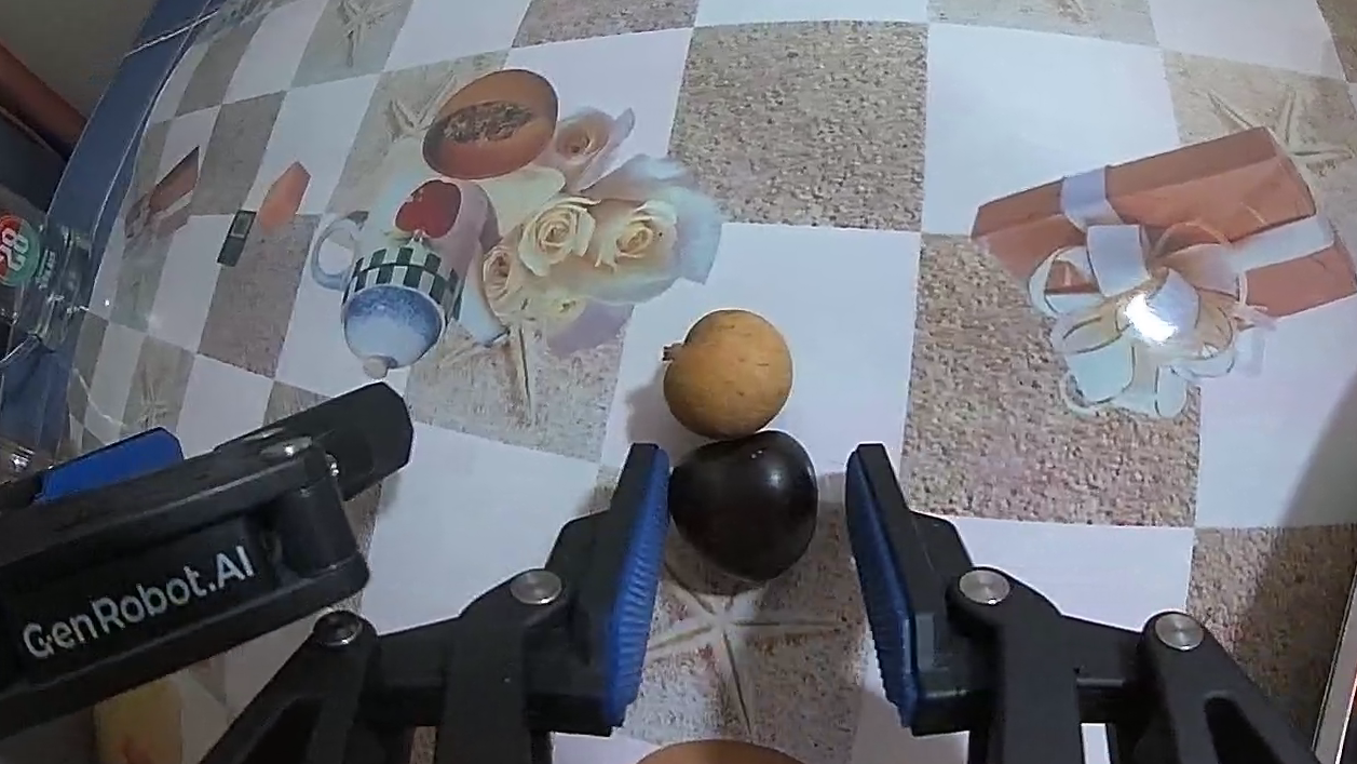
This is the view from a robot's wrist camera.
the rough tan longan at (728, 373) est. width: 26 mm
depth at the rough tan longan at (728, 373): 125 mm
